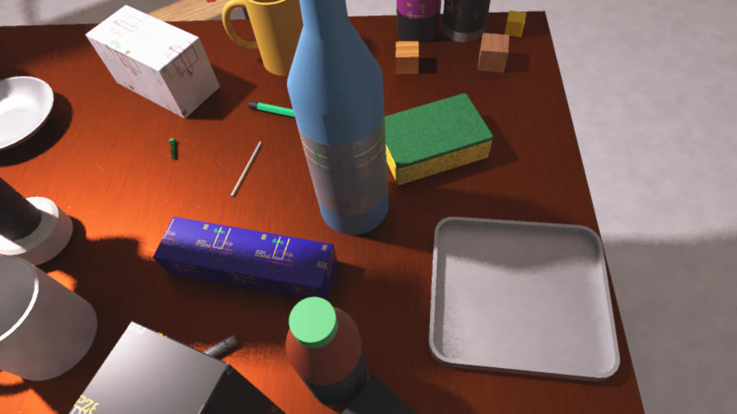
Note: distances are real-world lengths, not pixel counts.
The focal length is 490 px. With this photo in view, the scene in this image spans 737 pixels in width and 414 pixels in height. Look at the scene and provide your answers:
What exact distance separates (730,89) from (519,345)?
1.908 metres

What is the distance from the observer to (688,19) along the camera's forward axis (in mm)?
2032

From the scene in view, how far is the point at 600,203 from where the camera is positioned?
1584 millimetres

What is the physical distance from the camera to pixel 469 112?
0.557 metres

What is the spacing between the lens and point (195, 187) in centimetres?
56.9

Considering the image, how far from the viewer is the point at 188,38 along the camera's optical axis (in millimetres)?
589

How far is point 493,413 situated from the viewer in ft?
1.378

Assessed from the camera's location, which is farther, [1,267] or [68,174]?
[68,174]

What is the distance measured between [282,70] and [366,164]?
0.955 ft

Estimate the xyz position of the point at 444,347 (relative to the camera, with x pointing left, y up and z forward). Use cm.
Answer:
(-7.0, -13.0, 44.9)

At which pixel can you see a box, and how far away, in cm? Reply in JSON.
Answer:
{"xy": [247, 258], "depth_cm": 47.3}

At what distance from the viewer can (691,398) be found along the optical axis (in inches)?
49.50

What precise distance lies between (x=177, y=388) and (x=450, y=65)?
1.752 ft

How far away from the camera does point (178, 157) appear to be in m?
0.595

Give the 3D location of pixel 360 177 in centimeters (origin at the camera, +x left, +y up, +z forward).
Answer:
(0.7, 2.7, 43.8)

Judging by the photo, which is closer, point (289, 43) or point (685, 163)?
point (289, 43)

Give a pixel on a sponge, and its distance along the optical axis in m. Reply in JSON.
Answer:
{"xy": [435, 138], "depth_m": 0.539}

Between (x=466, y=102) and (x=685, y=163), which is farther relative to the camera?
(x=685, y=163)

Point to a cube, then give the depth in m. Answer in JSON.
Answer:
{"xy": [515, 23], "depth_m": 0.659}

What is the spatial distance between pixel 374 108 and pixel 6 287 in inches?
15.06
